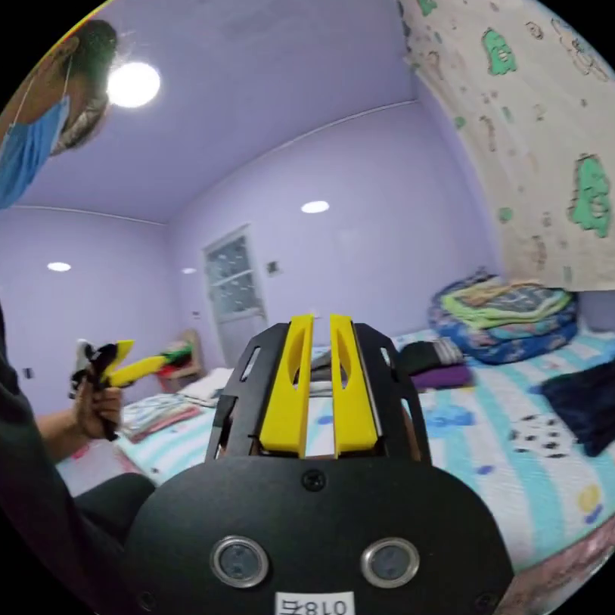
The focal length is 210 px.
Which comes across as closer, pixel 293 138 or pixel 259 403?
pixel 259 403

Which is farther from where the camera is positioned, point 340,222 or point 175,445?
point 340,222

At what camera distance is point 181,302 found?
105.70 inches

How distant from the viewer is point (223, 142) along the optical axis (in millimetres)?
1706

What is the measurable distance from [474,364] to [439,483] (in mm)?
921

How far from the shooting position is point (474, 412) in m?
0.416

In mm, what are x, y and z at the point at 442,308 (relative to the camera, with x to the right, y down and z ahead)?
(873, -2, 1219)

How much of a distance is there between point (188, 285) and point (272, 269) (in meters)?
1.356

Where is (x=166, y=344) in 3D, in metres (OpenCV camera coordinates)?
(-1.880, 0.472, 2.484)

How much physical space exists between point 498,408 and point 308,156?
228.8 centimetres

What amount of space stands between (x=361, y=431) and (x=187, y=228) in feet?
10.475

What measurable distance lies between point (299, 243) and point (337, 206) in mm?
479

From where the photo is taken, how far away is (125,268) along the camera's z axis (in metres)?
2.172

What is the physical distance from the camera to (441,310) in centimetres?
123.4

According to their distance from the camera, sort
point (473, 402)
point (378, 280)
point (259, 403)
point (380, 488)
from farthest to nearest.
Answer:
point (378, 280)
point (473, 402)
point (259, 403)
point (380, 488)

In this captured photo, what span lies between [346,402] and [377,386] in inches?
0.54

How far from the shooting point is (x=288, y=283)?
197.0cm

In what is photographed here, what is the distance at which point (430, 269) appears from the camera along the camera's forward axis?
148.2cm

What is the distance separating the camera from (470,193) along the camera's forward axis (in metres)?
1.291

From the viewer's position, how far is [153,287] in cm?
248.5

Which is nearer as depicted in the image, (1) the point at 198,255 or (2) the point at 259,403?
(2) the point at 259,403

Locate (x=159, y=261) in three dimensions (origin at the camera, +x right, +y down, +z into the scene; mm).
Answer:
(-2116, -676, 2634)

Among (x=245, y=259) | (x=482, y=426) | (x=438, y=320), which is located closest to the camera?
(x=482, y=426)
